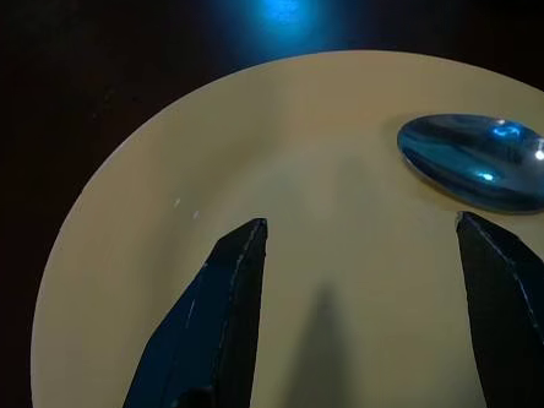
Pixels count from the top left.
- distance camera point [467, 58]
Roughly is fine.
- 213 mm.
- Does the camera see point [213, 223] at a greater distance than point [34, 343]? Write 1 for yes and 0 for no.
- 1
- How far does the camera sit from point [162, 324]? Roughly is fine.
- 78 mm.
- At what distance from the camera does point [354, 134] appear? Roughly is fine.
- 208 mm.
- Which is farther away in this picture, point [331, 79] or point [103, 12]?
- Point [103, 12].
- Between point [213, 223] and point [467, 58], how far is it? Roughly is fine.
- 131 mm.
